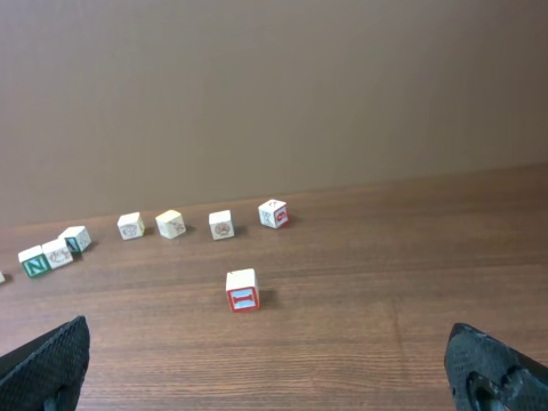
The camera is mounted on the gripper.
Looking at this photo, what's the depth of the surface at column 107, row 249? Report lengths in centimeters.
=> 55.0
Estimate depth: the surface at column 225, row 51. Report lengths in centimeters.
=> 53.3
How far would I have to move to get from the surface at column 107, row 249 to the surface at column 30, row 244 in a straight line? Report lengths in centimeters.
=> 16.7
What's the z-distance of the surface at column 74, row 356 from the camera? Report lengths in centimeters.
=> 8.8
